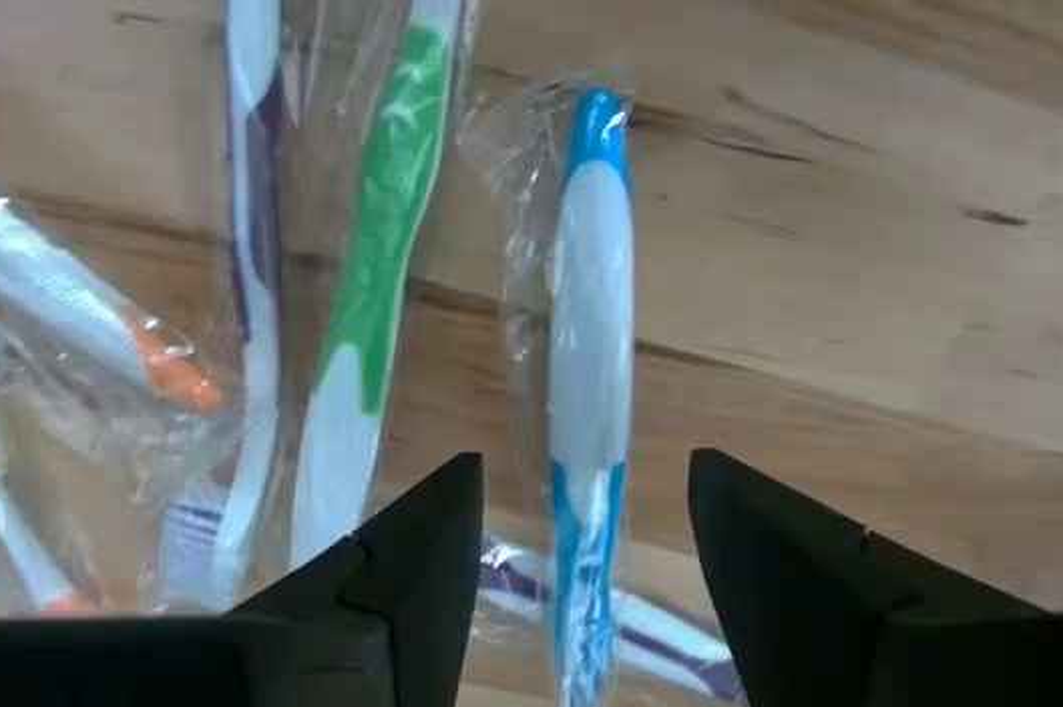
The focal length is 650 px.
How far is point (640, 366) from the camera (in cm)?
12.0
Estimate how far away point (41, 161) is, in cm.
10.7
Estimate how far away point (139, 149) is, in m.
0.106
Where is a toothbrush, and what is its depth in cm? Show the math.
Position in the image: (404, 141)
Edge pixels: (342, 277), (402, 289)
Size in the image = sqrt((402 - 342)^2 + (289 - 277)^2) = 61 px
Physical size ≈ 1.0 cm
Distance = focal length * physical size / size in the image = 650 * 1.0 / 61 = 10.7 cm
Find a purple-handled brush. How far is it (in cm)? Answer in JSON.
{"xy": [668, 649], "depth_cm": 14.6}
